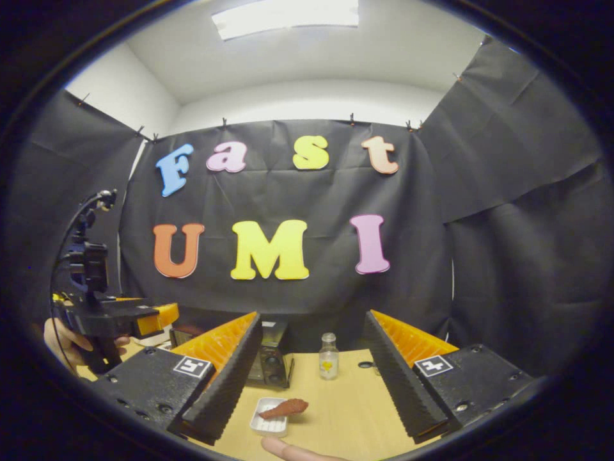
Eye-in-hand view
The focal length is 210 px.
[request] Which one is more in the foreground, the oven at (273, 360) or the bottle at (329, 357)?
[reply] the oven
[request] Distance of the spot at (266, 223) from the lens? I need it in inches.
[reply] 39.2 inches
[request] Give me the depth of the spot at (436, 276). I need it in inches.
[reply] 34.2 inches
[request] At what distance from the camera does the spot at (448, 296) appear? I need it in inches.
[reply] 32.9 inches
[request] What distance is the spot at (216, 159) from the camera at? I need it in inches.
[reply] 41.5 inches
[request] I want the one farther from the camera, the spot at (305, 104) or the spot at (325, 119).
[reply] the spot at (305, 104)
